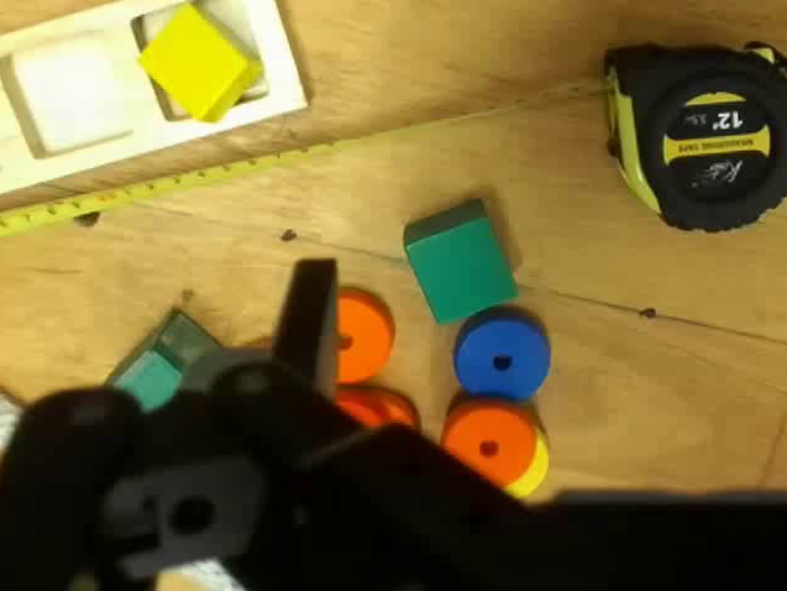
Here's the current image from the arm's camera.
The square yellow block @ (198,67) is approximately 3.4 cm in width.
